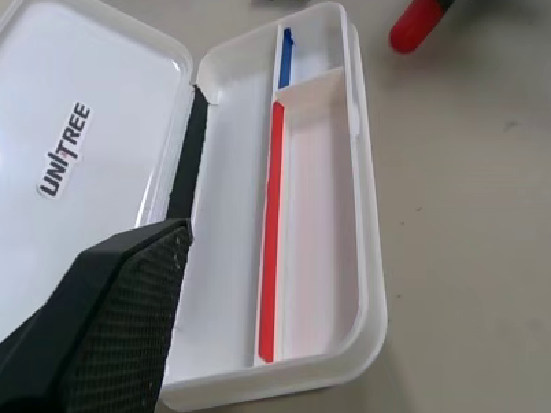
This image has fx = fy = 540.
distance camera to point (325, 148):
24.0 centimeters
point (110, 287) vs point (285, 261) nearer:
point (110, 287)
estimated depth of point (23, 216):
21.6 centimeters
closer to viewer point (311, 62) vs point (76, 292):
point (76, 292)
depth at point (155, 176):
25.5 centimeters
